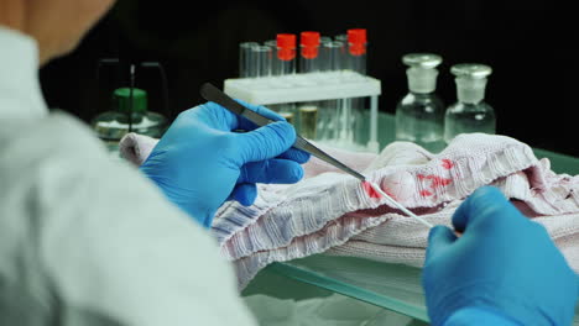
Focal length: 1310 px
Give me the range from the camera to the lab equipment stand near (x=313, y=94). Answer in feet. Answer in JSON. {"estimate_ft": 5.0}
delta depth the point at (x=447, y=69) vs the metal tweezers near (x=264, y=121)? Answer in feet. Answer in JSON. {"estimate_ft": 1.8}
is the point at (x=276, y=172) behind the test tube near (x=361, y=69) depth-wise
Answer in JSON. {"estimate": false}
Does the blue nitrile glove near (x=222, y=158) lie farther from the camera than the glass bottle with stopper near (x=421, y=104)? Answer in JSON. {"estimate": false}
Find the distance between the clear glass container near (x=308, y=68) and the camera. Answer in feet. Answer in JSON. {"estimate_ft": 5.2}
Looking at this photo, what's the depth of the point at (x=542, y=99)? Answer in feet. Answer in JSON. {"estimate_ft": 5.8}
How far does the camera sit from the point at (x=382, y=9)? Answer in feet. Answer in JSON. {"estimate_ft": 5.9}
